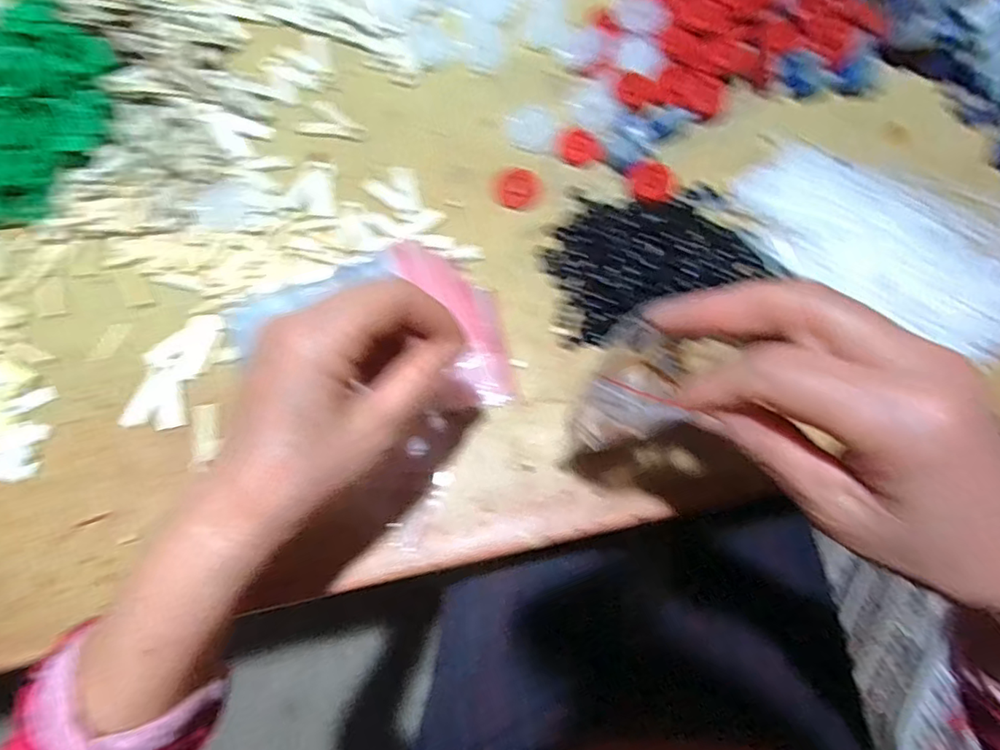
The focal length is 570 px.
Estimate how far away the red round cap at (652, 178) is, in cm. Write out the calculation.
Endpoints: (628, 180), (675, 180)
Real size ≈ 3.4 cm
Size in the image = 675 − 628 = 47 px
Depth = focal length × real size / size in the image = 570 × 3.4 / 47 = 41.2 cm
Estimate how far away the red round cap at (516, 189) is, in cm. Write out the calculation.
Endpoints: (492, 188), (542, 188)
Real size ≈ 3.6 cm
Size in the image = 542 − 492 = 50 px
Depth = focal length × real size / size in the image = 570 × 3.6 / 50 = 41.0 cm
